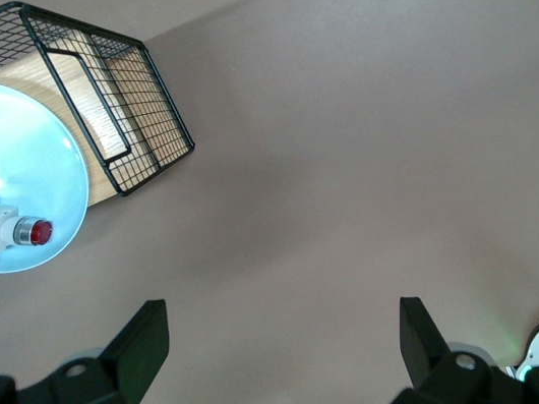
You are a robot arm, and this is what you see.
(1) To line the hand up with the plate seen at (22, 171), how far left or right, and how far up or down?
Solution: 26.5 centimeters to the left / 2.5 centimeters up
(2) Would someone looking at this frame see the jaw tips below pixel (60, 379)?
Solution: no
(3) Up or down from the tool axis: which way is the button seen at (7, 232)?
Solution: down
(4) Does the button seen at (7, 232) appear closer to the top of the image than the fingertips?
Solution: yes
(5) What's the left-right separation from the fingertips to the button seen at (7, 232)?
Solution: 27.4 centimeters to the left
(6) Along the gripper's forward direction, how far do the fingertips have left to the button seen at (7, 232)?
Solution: around 20.7 centimeters
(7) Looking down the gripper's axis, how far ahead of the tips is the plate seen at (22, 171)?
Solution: around 22.0 centimeters
